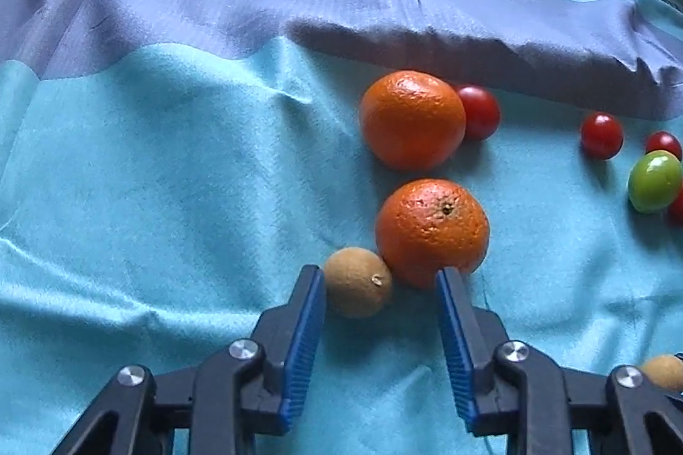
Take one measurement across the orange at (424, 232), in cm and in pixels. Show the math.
Actual size ≈ 4.1 cm
Edge pixels: (378, 251), (483, 210)
Size in pixels = sqrt((483 - 378)^2 + (251 - 210)^2) = 113 px
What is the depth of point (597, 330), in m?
0.150
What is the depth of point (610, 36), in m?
0.238
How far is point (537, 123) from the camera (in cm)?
20.6
